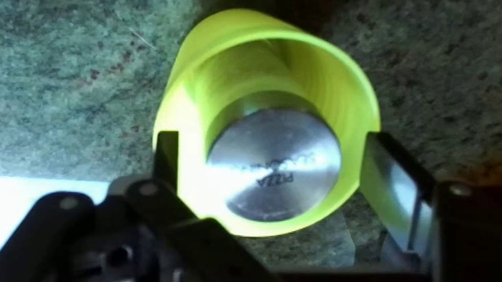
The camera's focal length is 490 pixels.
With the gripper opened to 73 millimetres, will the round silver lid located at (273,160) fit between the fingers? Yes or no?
yes
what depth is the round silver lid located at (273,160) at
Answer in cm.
15.8
